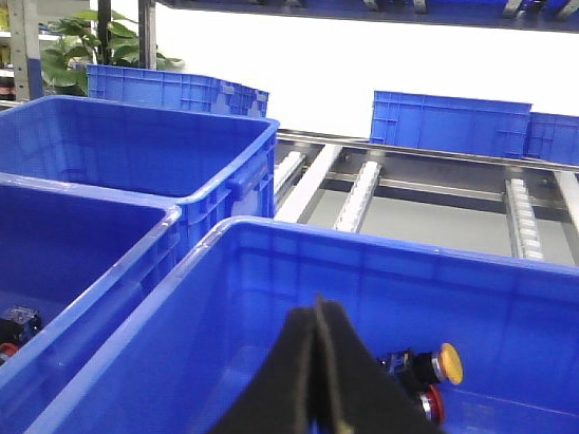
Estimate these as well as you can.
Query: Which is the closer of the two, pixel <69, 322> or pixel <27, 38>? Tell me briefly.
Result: That's pixel <69, 322>.
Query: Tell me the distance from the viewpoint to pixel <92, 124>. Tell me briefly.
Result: Estimated at 91.3cm.
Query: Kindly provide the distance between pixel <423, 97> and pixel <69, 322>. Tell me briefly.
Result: Best guess: 122.1cm.
